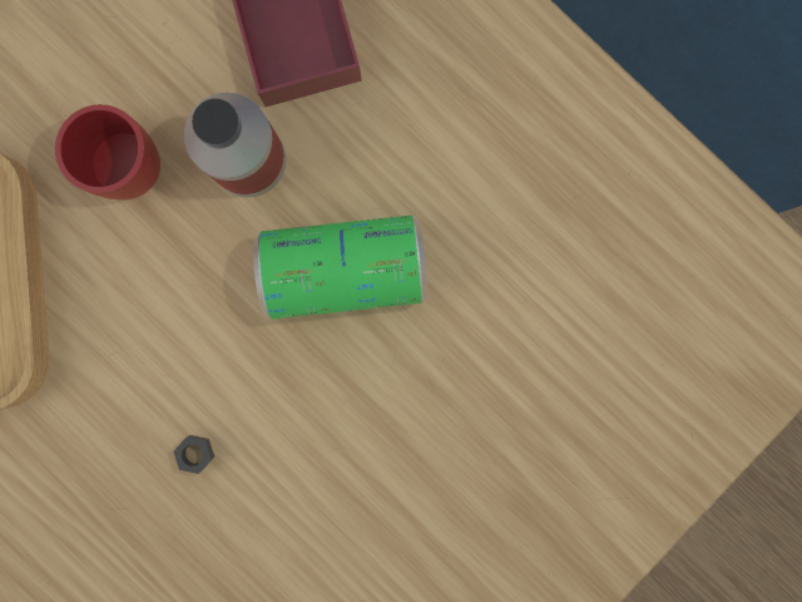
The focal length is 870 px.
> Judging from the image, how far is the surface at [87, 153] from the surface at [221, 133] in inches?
6.6
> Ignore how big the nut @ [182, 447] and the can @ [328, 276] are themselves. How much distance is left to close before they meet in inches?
4.2
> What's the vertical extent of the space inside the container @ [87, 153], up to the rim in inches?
2.2
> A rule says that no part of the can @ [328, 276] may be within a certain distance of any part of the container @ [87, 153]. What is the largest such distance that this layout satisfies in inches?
3.7
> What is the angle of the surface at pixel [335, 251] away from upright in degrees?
74
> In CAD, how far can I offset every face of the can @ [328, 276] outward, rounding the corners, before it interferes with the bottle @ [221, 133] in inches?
1.3
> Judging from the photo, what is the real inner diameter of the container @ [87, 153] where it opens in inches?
2.2
